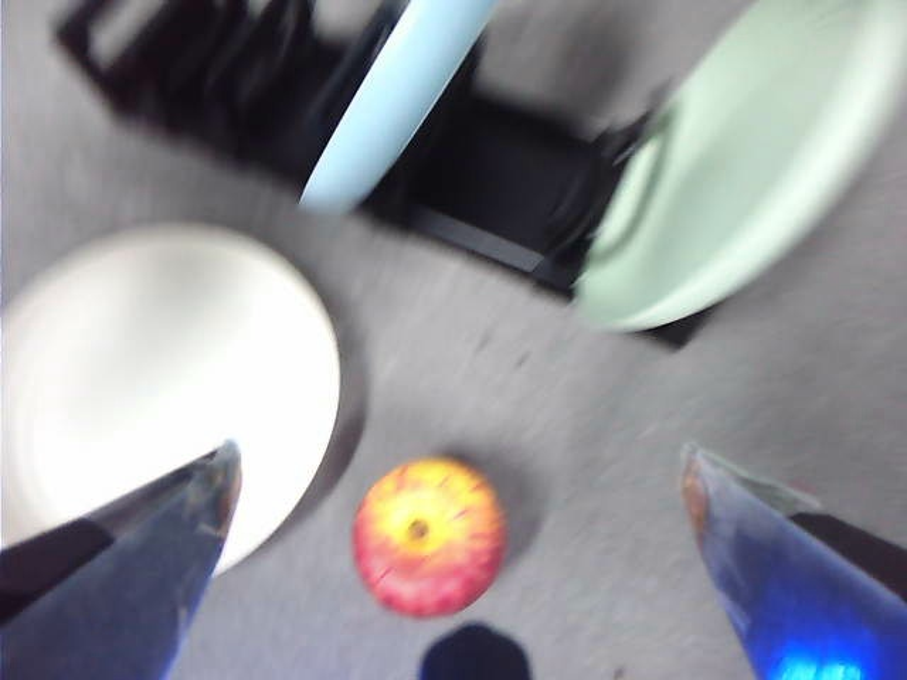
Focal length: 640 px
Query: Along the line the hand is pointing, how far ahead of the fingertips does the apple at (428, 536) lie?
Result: Roughly 11.4 centimetres.
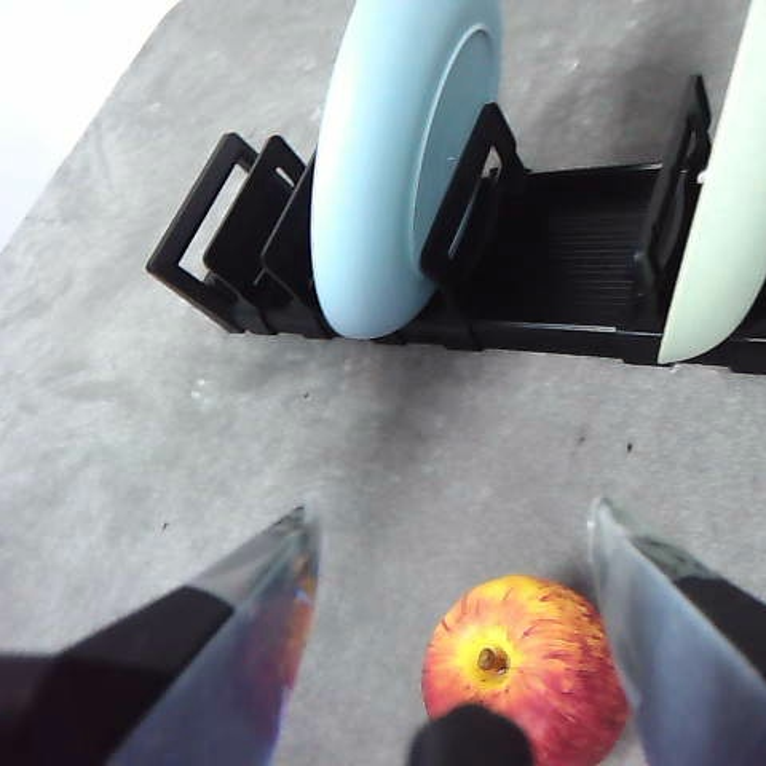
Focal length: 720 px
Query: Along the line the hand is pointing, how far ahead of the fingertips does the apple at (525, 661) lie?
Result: Roughly 7.9 centimetres.
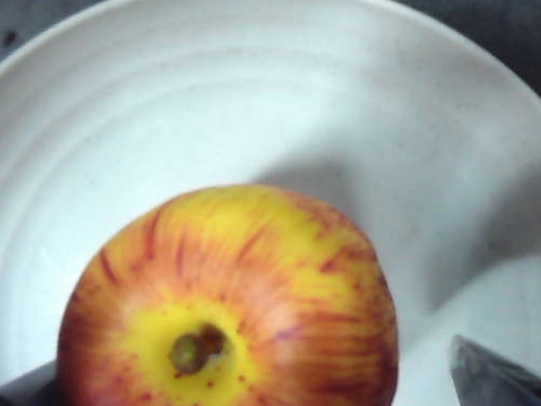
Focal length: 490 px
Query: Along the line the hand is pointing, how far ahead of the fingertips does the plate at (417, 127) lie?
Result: Roughly 2.7 centimetres.
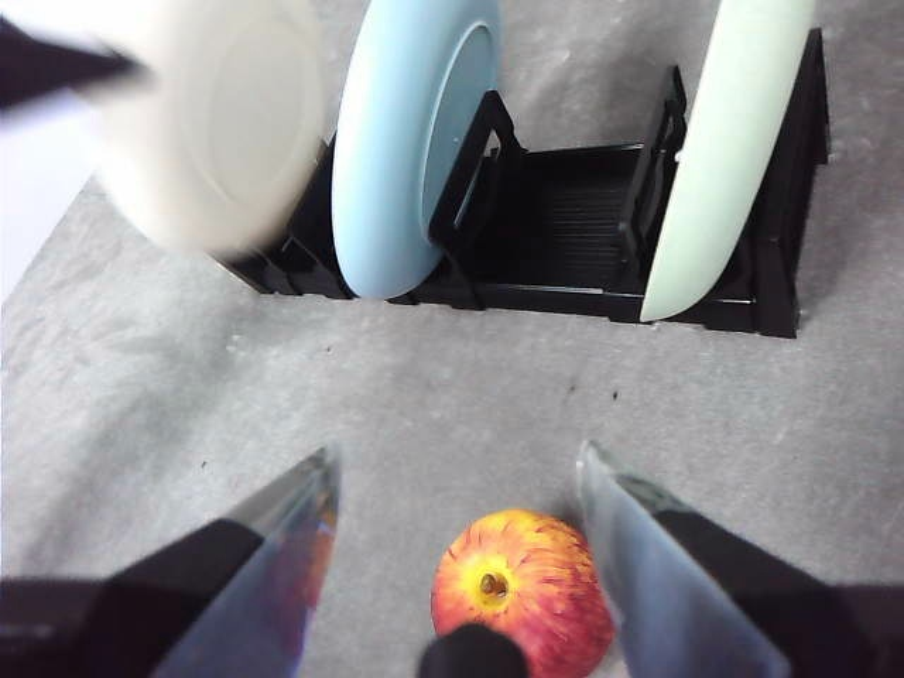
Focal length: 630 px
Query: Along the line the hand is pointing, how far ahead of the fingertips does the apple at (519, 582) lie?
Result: Roughly 8.0 centimetres.
